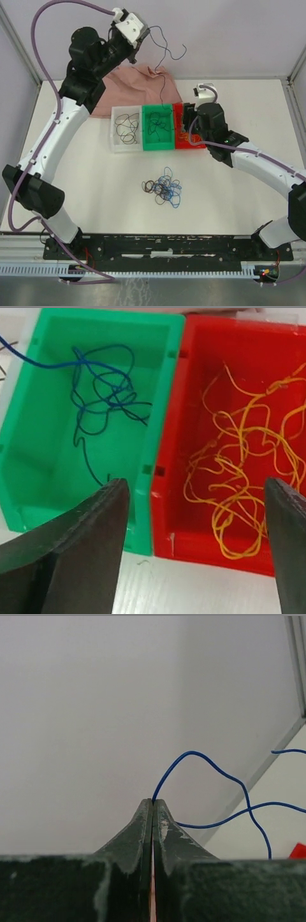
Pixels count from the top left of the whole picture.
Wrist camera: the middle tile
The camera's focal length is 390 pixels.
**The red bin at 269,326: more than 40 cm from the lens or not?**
no

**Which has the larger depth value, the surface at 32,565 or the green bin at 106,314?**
the green bin at 106,314

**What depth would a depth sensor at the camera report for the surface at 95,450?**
36.4 cm

